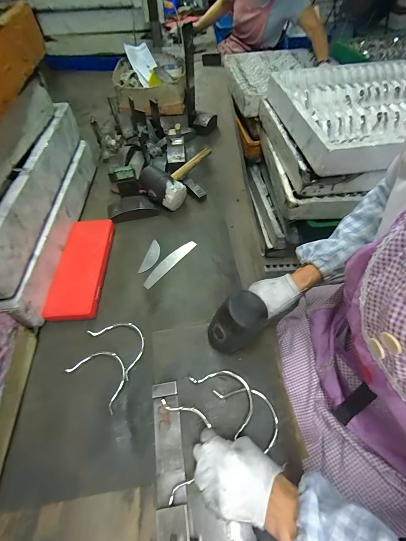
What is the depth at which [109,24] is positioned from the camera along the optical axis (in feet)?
3.987

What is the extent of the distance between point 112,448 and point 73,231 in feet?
1.497

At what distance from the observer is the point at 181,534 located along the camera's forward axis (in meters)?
0.306

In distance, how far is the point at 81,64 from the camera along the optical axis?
4.126ft

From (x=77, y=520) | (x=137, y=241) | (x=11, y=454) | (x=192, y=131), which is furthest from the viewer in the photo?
(x=192, y=131)

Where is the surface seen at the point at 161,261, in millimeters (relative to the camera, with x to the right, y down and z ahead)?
(-95, -20, 572)

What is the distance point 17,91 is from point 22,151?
0.113m

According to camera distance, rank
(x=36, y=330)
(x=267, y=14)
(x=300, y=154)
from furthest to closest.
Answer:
(x=267, y=14)
(x=300, y=154)
(x=36, y=330)

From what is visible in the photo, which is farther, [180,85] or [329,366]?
[180,85]

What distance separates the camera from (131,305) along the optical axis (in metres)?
0.512

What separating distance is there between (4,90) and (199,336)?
1.838 ft

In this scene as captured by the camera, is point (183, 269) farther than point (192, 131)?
No

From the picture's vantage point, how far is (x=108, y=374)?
435 millimetres

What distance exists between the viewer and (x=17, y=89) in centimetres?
47.5

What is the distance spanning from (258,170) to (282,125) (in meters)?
0.478

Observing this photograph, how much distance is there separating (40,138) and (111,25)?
1168 millimetres

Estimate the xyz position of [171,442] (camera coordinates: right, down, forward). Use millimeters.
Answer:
(-47, 255, 369)

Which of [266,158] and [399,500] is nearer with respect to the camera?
[399,500]

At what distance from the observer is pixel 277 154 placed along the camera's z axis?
3.055 feet

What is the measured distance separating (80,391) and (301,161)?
838 millimetres

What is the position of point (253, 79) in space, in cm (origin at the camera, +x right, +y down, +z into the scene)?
(26.4, -100.0, 130.2)

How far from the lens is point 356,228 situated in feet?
1.361

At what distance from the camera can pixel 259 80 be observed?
129.1 cm
